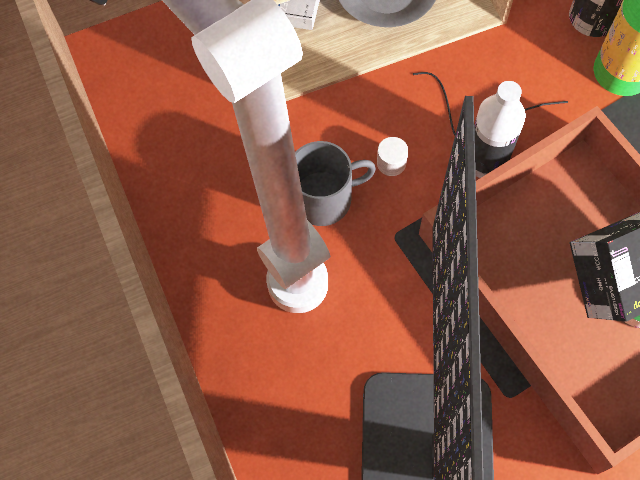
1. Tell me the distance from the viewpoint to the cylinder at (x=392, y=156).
1.31 m.
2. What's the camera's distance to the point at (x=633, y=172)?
1.28 m.
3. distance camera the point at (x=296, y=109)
1.39 m.
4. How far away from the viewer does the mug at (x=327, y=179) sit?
1.34 m.
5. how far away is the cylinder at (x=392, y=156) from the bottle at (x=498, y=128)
0.17 m.
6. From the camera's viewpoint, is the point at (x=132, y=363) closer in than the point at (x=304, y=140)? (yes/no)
No.
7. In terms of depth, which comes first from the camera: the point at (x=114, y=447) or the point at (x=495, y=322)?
The point at (x=495, y=322).
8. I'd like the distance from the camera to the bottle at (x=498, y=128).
1.21 m.
